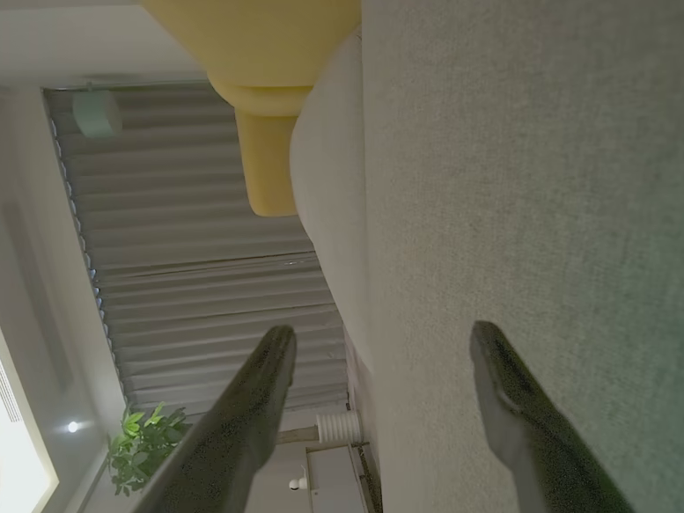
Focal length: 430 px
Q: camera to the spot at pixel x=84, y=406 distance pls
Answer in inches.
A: about 148.9 inches
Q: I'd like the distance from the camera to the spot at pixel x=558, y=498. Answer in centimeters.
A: about 5.7 centimeters
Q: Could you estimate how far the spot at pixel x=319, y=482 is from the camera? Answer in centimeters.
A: about 276.2 centimeters
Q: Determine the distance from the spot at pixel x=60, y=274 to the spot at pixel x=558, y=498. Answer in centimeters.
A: about 420.7 centimeters
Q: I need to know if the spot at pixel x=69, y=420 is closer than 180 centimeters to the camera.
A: no
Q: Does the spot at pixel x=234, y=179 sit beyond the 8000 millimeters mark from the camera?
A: no
